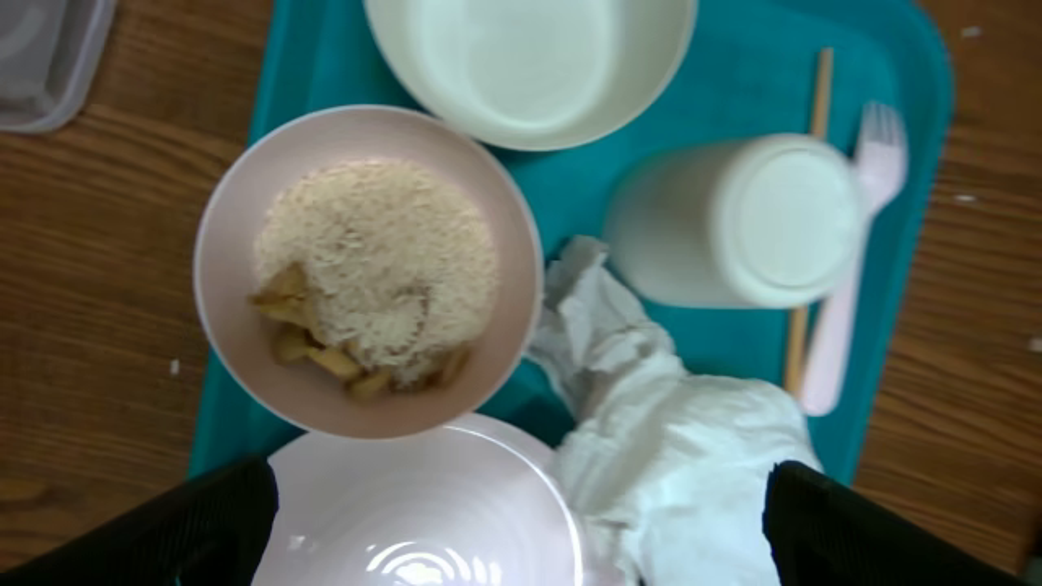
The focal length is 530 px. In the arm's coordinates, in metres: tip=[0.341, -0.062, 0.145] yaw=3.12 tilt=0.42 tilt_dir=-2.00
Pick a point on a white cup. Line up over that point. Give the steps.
White cup: at (736, 227)
Spot straight below the gripper: (469, 356)
Error right in the picture ≈ 0.079 m
Error up in the picture ≈ 0.050 m
Picture right, in the arm's axes = (cos(yaw), sin(yaw)) = (cos(3.12), sin(3.12)) = (-1.000, 0.022)
Picture up, in the arm's axes = (-sin(yaw), cos(yaw)) = (-0.022, -1.000)
Move = error right × picture right + error up × picture up = 0.079 × (-1.000, 0.022) + 0.050 × (-0.022, -1.000) = (-0.080, -0.048) m
New position = tip + move = (0.341, -0.062) + (-0.080, -0.048) = (0.261, -0.110) m
Distance to move = √((-0.080)² + (-0.048)²) = 0.093 m
Lined up before the move (within 0.02 m)? 0.093 ≥ 0.02, so no
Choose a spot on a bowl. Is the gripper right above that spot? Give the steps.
Bowl: at (349, 132)
Spot straight below the gripper: (469, 356)
Error right in the picture ≈ -0.045 m
Error up in the picture ≈ 0.084 m
Picture right, in the arm's axes = (cos(yaw), sin(yaw)) = (cos(3.12), sin(3.12)) = (-1.000, 0.022)
Picture up, in the arm's axes = (-sin(yaw), cos(yaw)) = (-0.022, -1.000)
Move = error right × picture right + error up × picture up = -0.045 × (-1.000, 0.022) + 0.084 × (-0.022, -1.000) = (0.043, -0.085) m
New position = tip + move = (0.341, -0.062) + (0.043, -0.085) = (0.384, -0.147) m
Distance to move = √(0.043² + (-0.085)²) = 0.095 m
Lined up (within 0.02 m)? 0.095 ≥ 0.02, so no
